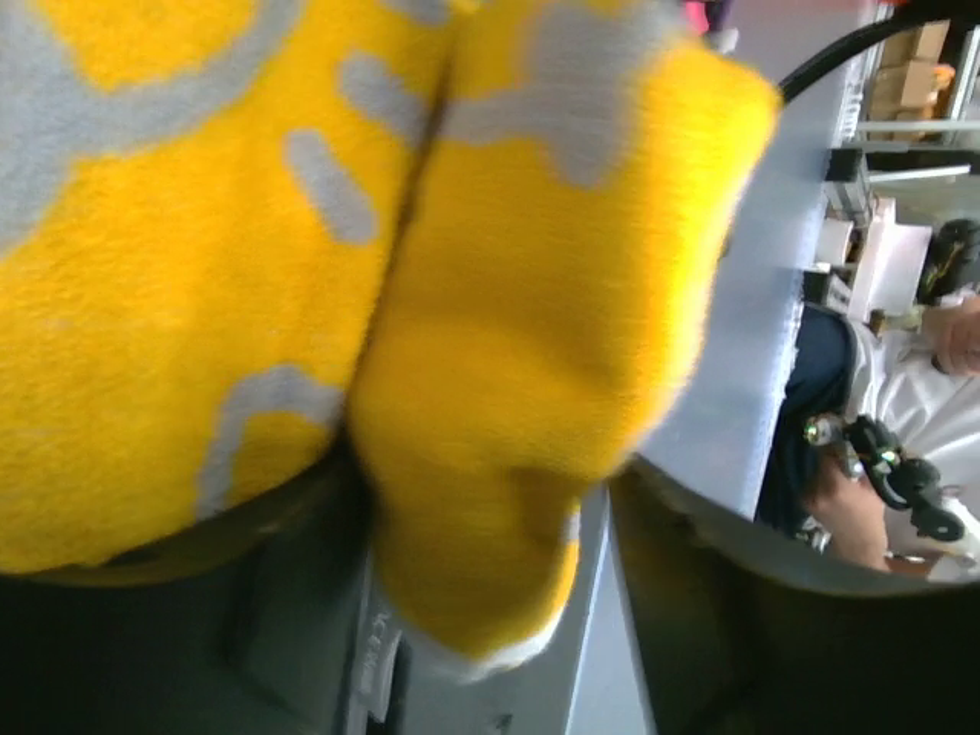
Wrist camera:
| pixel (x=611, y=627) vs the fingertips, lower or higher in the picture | lower |
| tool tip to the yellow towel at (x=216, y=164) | 8.8 centimeters |
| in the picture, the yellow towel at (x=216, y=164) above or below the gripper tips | above |
